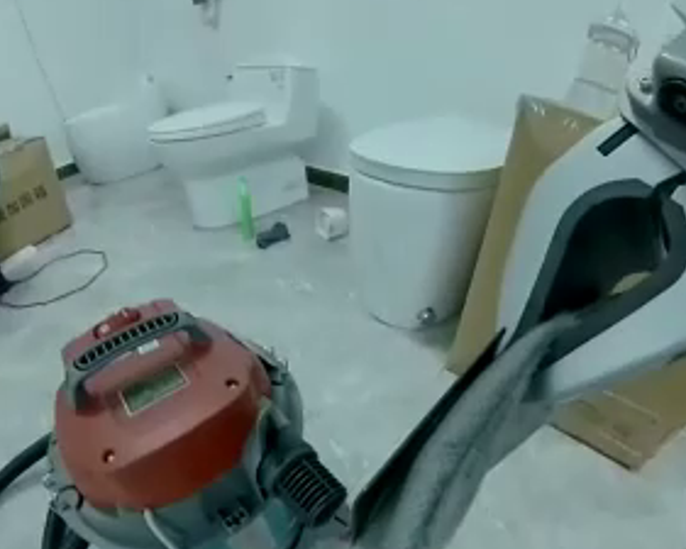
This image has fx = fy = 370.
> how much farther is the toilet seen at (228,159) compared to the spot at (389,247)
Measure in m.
0.57 m
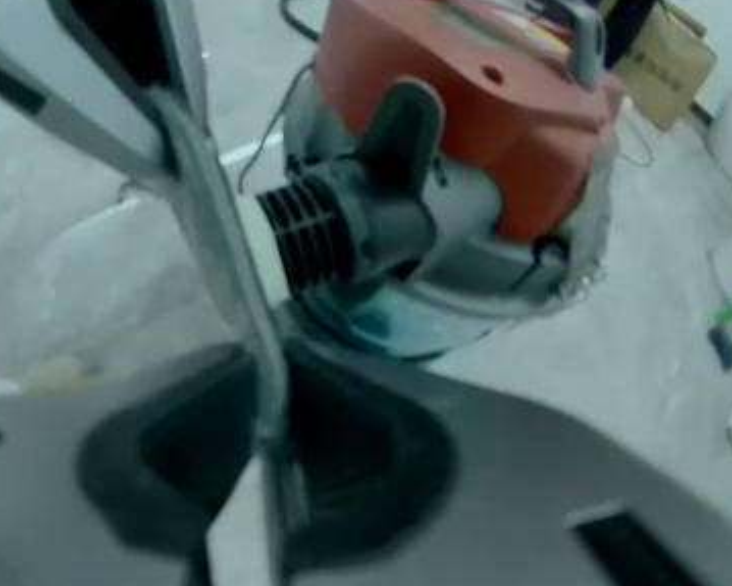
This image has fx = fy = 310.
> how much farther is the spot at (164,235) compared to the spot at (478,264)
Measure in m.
0.31 m
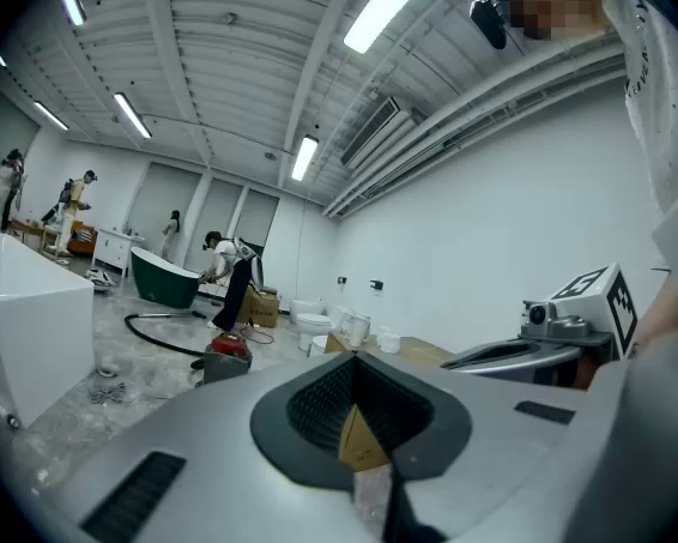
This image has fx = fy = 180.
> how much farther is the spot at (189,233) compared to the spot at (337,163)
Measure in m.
0.51 m
